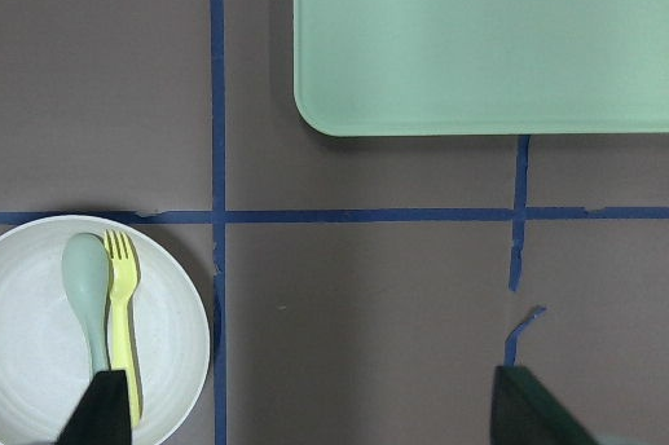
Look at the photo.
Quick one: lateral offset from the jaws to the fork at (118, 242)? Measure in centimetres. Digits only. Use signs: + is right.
-12.9
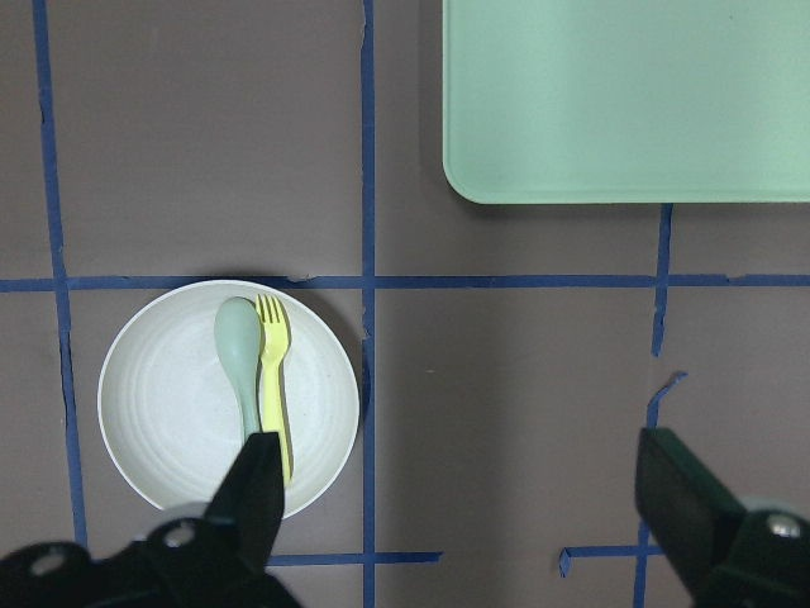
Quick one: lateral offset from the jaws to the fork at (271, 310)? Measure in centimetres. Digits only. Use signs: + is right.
-13.0
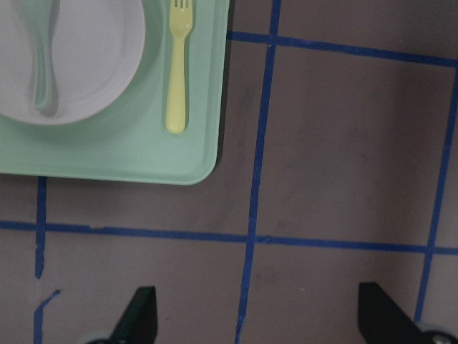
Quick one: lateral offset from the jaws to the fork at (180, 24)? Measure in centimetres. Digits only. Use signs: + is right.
-6.8
